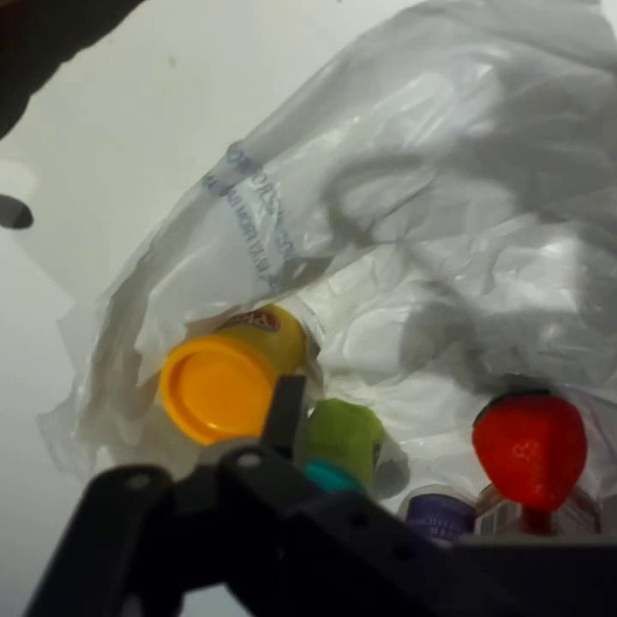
Is the strawberry located at (x=530, y=442) broader than 2 centimetres? (yes/no)
Answer:
yes
To bring the plastic bag located at (x=525, y=225) over to the strawberry located at (x=530, y=442), does the robot need to move it down or up in the image?
Answer:
down
